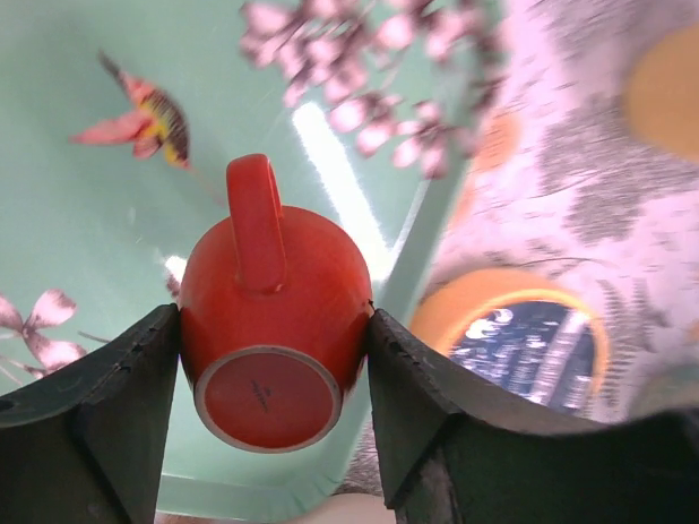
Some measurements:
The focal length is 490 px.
Can I get the width of the orange-red mug? Answer in a sentence.
Answer: That'd be about 2.1 inches.
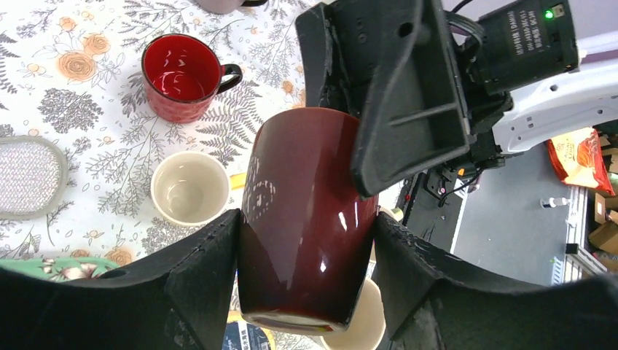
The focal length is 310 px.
Can I get the width of the dark red glossy mug? Answer in a sentence.
Answer: That'd be about 2.1 inches.
